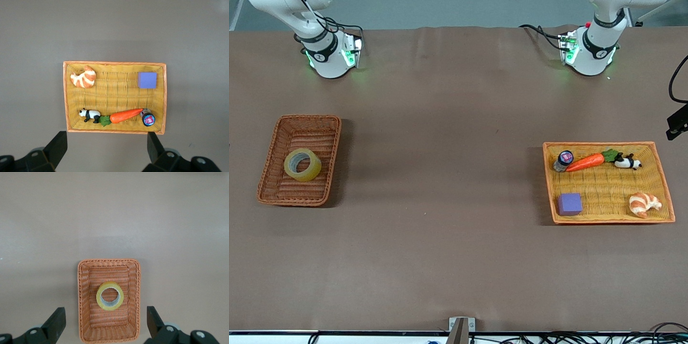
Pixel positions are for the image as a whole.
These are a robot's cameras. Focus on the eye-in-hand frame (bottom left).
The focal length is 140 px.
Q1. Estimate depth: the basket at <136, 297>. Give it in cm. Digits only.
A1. 55.9

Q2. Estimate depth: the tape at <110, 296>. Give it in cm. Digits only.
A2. 60.0

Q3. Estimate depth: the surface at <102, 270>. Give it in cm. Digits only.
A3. 59.0

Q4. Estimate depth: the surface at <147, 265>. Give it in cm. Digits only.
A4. 60.4

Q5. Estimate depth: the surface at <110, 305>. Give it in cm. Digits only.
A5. 57.1

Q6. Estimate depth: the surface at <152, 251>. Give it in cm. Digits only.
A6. 60.1

